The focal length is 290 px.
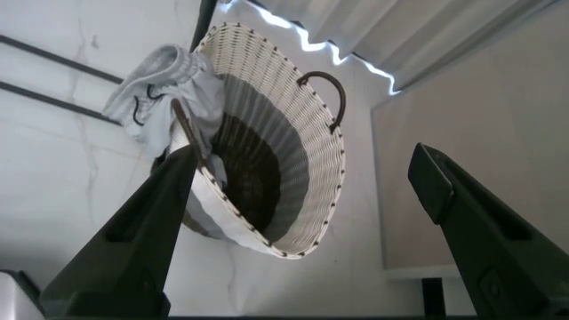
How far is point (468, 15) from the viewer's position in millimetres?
1213

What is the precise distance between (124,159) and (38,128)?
9.22 inches

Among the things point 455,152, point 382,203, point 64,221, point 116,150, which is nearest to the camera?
point 64,221

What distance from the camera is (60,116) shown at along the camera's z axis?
2.717 ft

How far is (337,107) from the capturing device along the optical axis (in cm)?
137.1

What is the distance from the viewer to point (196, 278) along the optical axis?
0.835 metres

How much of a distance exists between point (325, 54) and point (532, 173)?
99.8cm

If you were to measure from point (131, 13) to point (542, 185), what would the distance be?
1450 mm

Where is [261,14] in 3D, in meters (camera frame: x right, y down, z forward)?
(-0.100, -0.692, 1.362)

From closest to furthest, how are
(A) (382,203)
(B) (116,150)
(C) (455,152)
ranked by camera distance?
(B) (116,150)
(C) (455,152)
(A) (382,203)

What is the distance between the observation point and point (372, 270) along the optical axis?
1.115 meters

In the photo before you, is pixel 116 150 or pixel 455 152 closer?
pixel 116 150

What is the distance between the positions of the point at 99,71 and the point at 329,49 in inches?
41.49

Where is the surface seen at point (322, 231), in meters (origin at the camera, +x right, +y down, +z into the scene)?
(0.077, 0.139, 0.558)

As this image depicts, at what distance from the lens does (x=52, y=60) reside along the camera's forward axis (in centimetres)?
86.7

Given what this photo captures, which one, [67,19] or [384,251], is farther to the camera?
[384,251]

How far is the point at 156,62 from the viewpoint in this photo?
0.466 m

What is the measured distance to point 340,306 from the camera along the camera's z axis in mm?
1003

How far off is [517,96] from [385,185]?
0.557m

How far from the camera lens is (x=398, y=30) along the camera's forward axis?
1.333 m

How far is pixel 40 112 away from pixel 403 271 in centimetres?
129.4

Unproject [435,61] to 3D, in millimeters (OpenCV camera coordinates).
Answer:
(743, -479, 1389)
